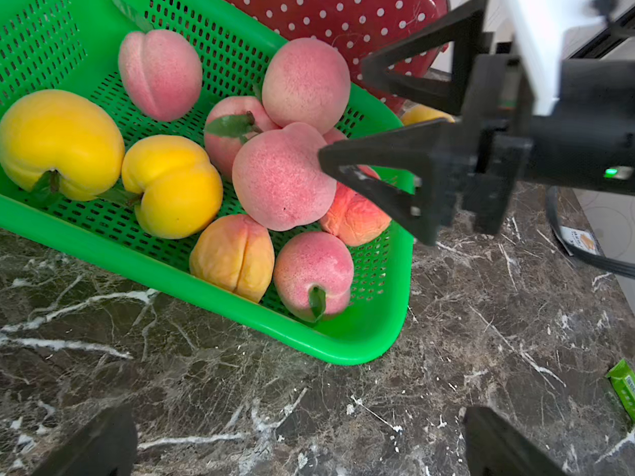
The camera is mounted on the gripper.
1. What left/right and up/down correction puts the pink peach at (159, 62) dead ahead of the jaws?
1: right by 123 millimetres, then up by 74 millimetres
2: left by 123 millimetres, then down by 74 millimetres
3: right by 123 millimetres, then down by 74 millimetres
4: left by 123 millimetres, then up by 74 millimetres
4
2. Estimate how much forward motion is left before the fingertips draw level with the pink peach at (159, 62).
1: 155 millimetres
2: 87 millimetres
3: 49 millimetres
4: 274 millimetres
4
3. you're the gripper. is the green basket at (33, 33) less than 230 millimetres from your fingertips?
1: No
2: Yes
1
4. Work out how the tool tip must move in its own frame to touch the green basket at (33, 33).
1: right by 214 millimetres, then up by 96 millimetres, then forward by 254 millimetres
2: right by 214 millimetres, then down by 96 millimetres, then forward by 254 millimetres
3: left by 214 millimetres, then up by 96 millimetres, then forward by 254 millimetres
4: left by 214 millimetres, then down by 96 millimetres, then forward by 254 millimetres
3
